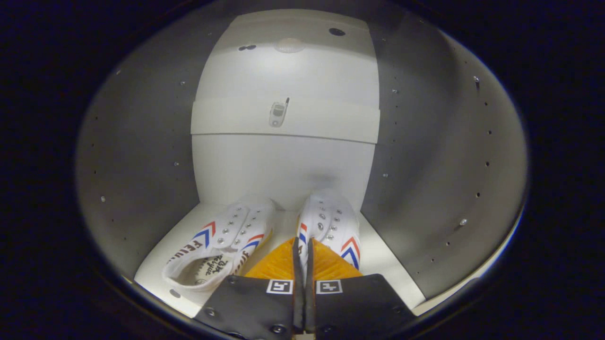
> depth from camera for the point at column 222, row 100
209 millimetres.
> Tell me which of the point at column 423, row 132 and the point at column 395, row 195 is more distant from the lens.
The point at column 395, row 195.
> Who is nearer to the camera, the point at column 388, row 237 or the point at column 205, row 157?
The point at column 388, row 237.
> what is distance of the point at column 208, row 213 to the camera
243 millimetres.
> For this image, determine the depth of the point at column 345, row 86.
223 millimetres.
> Could you tell me how far apart the point at column 423, row 132 and the point at column 345, row 86 really are?
163 millimetres.
